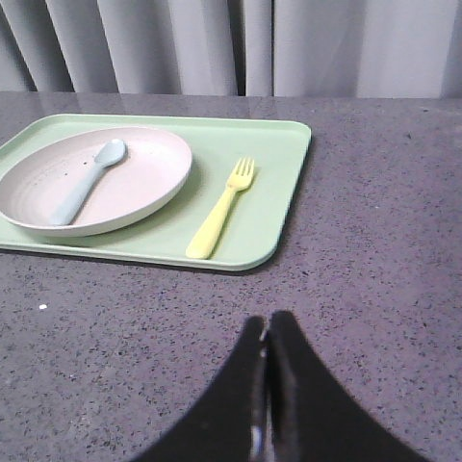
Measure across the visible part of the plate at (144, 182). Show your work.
True size ≈ 19.0 cm
Edge pixels: (0, 213), (189, 150)
Size in the image = sqrt((189 - 0)^2 + (213 - 150)^2) = 199 px
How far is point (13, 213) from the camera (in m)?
0.460
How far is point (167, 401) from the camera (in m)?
0.304
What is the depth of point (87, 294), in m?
0.386
